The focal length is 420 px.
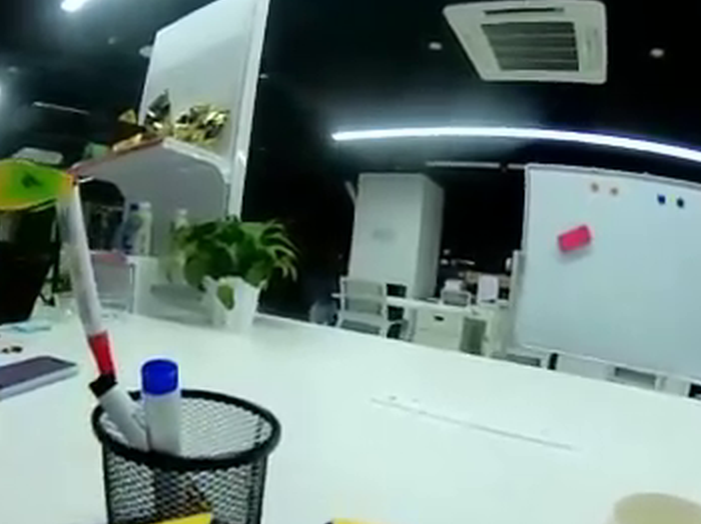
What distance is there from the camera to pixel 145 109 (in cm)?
176.6

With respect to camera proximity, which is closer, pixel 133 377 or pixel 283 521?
pixel 283 521

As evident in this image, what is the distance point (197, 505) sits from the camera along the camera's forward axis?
0.453ft

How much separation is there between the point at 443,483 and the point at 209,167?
51.09 inches

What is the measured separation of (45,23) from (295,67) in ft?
7.218

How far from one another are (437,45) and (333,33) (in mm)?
767

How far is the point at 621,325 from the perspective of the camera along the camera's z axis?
3.621ft

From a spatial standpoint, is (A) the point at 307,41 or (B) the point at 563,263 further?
(A) the point at 307,41

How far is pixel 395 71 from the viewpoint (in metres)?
3.303

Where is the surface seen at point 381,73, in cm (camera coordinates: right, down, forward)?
(31.5, -162.8, 337.4)

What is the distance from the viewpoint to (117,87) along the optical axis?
3642 millimetres

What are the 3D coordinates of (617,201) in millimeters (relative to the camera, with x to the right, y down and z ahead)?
(863, -221, 1148)

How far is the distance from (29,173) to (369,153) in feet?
20.008

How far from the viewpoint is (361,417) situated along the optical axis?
1.661 feet

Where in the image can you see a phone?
[21, 375]

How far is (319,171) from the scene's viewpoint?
239.34 inches

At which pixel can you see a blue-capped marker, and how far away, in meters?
(159, 401), 0.129 meters

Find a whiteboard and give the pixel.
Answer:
(643, 273)

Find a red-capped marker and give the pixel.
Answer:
[85, 287]

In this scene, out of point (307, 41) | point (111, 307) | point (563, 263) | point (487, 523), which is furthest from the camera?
point (307, 41)

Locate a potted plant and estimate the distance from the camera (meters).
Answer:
[233, 261], 1.032 meters

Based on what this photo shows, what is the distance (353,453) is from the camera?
38.8cm

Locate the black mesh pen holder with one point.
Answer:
(185, 471)
